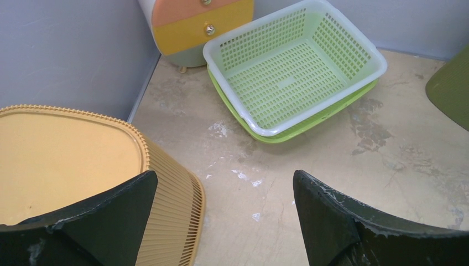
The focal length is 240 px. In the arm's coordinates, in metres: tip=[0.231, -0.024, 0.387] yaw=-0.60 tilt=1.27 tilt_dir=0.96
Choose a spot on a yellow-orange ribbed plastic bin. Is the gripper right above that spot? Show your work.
Yellow-orange ribbed plastic bin: at (59, 141)
Where the gripper would land: (230, 222)
Error right in the image ≈ -0.169 m
Error up in the image ≈ 0.053 m
Image right, in the arm's axes = (cos(yaw), sin(yaw)) = (cos(-0.60), sin(-0.60)) = (0.825, -0.565)
Image up, in the arm's axes = (-sin(yaw), cos(yaw)) = (0.565, 0.825)
Move = error right · image right + error up · image up = -0.169 · (0.825, -0.565) + 0.053 · (0.565, 0.825) = (-0.109, 0.139) m
New position = tip + move = (0.231, -0.024) + (-0.109, 0.139) = (0.122, 0.115) m
Distance to move = √((-0.109)² + 0.139²) = 0.177 m
Lined up (within 0.02 m)? 0.177 ≥ 0.02, so no
